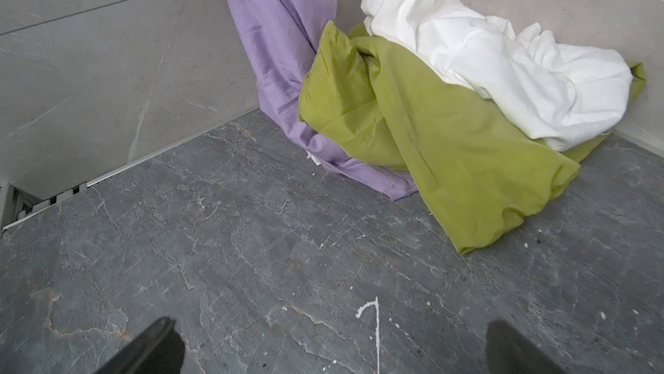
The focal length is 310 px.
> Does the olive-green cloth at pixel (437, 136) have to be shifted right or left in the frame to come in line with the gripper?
Left
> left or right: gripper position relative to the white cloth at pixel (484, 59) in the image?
Left
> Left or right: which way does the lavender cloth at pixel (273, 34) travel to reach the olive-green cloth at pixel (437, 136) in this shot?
Right
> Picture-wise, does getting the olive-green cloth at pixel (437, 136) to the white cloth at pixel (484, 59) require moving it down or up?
Up
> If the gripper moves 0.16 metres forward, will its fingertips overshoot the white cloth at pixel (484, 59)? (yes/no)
No
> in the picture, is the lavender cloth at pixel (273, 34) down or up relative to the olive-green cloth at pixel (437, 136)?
Up
